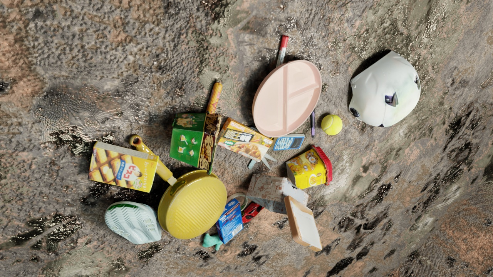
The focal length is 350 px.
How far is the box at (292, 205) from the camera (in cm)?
106.8
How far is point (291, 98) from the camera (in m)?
0.940
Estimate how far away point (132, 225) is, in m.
0.873
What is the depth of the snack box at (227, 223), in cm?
111.3
